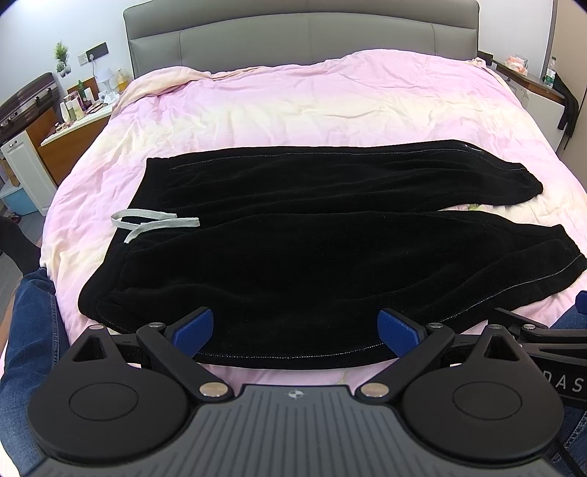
Does the point at x=463, y=123 or the point at x=95, y=245 sit farther from the camera?

The point at x=463, y=123.

10 inches — is the point at x=254, y=170 closer than that to the camera?

No.

Say the depth of the point at x=486, y=287.

11.3 inches.

In terms of distance to the camera, which is greater: the point at x=225, y=74 or the point at x=268, y=267?

The point at x=225, y=74.

In this photo, does the point at x=383, y=176 lie less than 9 inches from the point the shot was taken from?

No.

If you measured straight from the point at x=383, y=176 to the point at x=463, y=123 with a ruler, what would you get?

14.3 inches.

What's the 3D distance the point at x=268, y=267 to the point at x=225, y=74?

35.6 inches.

